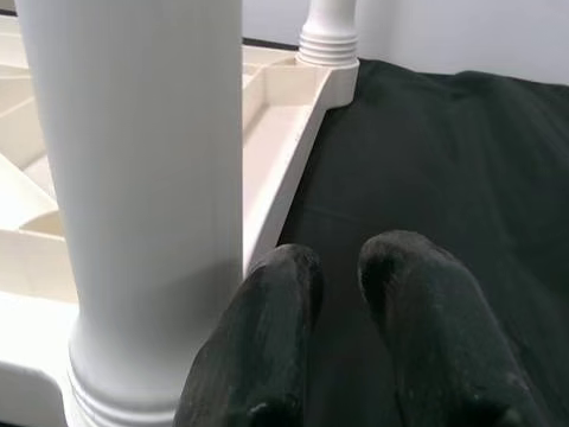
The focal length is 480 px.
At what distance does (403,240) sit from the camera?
3.62 inches

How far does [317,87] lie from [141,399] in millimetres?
326

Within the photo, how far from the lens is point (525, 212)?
0.27m

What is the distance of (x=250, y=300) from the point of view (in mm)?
73

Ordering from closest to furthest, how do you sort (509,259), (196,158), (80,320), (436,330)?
(436,330), (196,158), (80,320), (509,259)

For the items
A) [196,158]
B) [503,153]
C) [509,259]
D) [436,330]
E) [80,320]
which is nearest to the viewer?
[436,330]

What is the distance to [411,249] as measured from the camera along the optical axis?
0.09 metres

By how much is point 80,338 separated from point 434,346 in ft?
0.27

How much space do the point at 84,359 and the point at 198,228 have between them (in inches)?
1.76

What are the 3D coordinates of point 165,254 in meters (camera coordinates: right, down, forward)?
(-0.022, 0.008, 0.089)

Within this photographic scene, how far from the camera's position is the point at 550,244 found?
0.801 feet

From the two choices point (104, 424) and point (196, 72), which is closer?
point (196, 72)

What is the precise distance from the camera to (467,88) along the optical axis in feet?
1.44

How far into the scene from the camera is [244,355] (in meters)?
0.06

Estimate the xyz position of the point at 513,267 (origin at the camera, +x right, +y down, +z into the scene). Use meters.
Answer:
(0.111, 0.026, 0.226)

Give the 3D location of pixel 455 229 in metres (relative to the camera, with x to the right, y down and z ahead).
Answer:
(0.092, 0.009, 0.251)

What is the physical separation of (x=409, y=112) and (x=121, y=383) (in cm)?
33.2

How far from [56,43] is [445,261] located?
73 mm

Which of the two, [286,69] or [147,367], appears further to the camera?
[286,69]

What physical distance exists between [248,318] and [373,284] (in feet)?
0.11

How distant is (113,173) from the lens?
0.08 meters

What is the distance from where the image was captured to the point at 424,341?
6.5 centimetres

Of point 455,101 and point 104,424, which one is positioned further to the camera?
point 455,101
